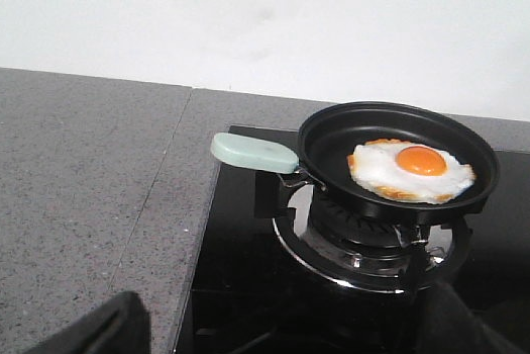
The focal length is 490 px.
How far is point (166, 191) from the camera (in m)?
0.48
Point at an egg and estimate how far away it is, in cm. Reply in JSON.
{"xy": [401, 171], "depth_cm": 40.6}
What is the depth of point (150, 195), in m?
0.47
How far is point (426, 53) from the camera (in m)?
0.64
